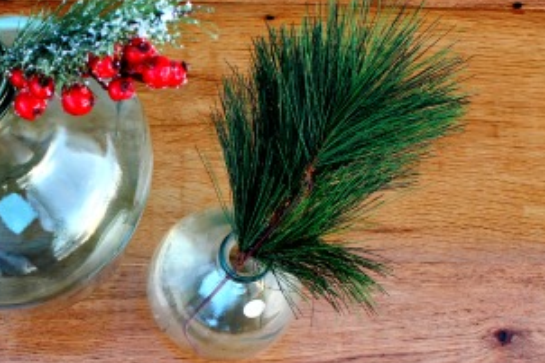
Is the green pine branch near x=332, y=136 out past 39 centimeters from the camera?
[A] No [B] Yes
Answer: B
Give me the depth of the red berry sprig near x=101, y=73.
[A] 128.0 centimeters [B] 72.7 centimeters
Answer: B
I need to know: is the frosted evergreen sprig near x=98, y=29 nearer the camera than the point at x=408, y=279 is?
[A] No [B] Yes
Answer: B
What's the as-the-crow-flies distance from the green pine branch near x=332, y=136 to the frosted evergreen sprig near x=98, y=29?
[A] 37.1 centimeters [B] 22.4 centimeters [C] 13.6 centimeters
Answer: C
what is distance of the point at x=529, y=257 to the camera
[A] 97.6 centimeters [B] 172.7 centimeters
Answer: A
